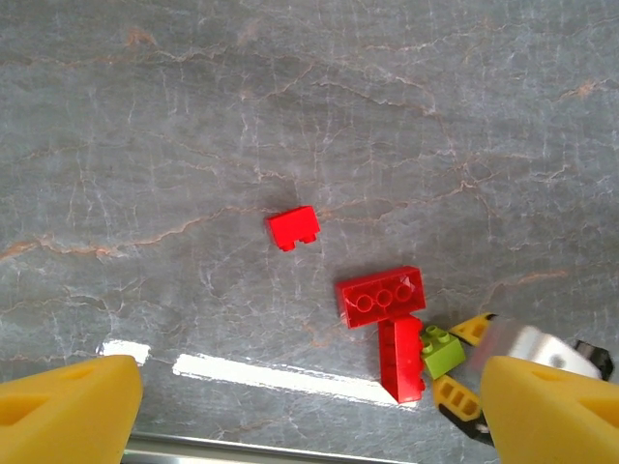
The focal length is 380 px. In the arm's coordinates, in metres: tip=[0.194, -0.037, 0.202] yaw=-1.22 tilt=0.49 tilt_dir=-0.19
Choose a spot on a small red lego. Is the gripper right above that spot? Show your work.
Small red lego: pixel (295, 224)
Where the gripper would land: (242, 270)
Offset right in the image ~ 0.034 m
Offset up in the image ~ 0.034 m
Image right, in the arm's axes = (cos(yaw), sin(yaw)) = (cos(-1.22), sin(-1.22)) = (0.344, -0.939)
Image up, in the arm's axes = (-sin(yaw), cos(yaw)) = (0.939, 0.344)
Move = offset right * image right + offset up * image up = 0.034 * (0.344, -0.939) + 0.034 * (0.939, 0.344) = (0.044, -0.020) m
New position = tip + move = (0.194, -0.037) + (0.044, -0.020) = (0.238, -0.057) m
Distance to move = sqrt(0.044**2 + (-0.020)**2) = 0.048 m
Lined up (within 0.02 m)? 0.048 >= 0.02, so no
